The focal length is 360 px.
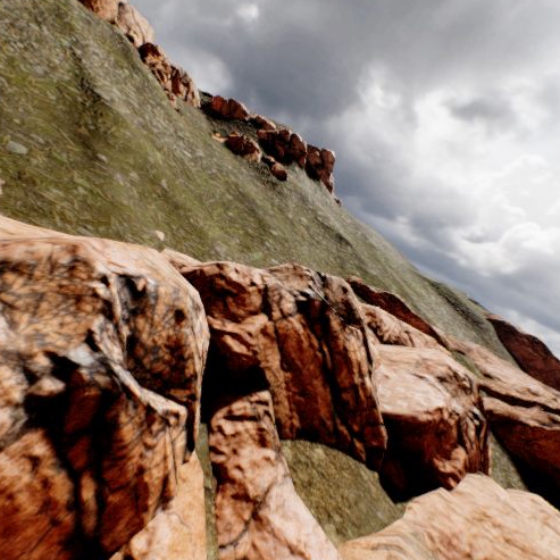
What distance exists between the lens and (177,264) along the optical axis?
26.2 meters

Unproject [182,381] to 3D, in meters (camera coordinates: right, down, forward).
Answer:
(-3.84, 3.94, 14.20)

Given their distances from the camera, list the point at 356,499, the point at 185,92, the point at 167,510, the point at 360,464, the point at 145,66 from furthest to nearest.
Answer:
1. the point at 185,92
2. the point at 145,66
3. the point at 360,464
4. the point at 356,499
5. the point at 167,510

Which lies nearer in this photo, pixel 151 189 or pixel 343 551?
pixel 343 551

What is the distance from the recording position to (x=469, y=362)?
178 feet

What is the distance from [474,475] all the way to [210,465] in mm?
20960

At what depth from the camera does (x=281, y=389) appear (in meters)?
20.5

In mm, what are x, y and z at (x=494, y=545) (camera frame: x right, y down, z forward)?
(12522, 15502, 21515)

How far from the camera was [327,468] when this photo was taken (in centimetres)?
2029

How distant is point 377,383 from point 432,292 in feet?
179

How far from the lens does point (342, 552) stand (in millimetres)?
16522

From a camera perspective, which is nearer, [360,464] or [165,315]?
[165,315]

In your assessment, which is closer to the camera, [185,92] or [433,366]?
[433,366]

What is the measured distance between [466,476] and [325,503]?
13.7 meters

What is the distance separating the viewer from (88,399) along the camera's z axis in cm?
979

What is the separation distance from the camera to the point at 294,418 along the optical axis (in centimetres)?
2078

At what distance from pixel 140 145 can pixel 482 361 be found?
58.2 m

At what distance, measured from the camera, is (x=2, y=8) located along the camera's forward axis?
34114mm

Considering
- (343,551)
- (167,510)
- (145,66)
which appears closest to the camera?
(167,510)

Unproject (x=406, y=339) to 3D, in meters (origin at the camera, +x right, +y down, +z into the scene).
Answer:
(14.50, 6.76, 42.17)

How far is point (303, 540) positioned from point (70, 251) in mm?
14150

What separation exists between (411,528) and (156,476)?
15.0m

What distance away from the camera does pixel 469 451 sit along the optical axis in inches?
1075
